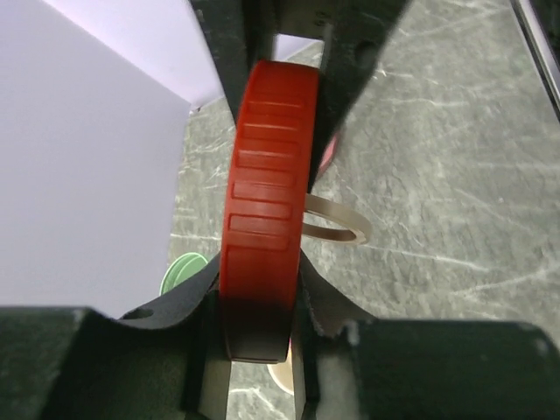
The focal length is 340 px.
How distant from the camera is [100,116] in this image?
2.325ft

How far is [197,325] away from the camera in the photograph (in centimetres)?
7.2

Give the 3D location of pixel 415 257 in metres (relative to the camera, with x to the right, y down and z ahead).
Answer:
(0.173, 0.058, 0.434)

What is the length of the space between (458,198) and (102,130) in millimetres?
672

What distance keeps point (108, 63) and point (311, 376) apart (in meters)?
0.87

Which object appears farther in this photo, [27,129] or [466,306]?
[27,129]

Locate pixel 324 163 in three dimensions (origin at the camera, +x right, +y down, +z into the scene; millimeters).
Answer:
(72, -78, 549)

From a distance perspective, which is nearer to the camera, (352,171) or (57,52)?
(352,171)

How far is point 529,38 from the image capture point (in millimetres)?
437

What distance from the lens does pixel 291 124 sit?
0.10 m

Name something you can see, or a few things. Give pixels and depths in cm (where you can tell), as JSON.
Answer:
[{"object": "lid", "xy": [267, 210], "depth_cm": 9.0}, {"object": "thin ring", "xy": [337, 234]}]

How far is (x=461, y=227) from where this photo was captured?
41.2 centimetres

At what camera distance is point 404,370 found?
3.0cm

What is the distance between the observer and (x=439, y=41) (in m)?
0.52

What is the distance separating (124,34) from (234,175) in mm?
807

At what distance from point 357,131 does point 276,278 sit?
50.3 centimetres

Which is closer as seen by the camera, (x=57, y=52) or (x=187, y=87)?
(x=57, y=52)

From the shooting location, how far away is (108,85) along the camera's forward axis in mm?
742
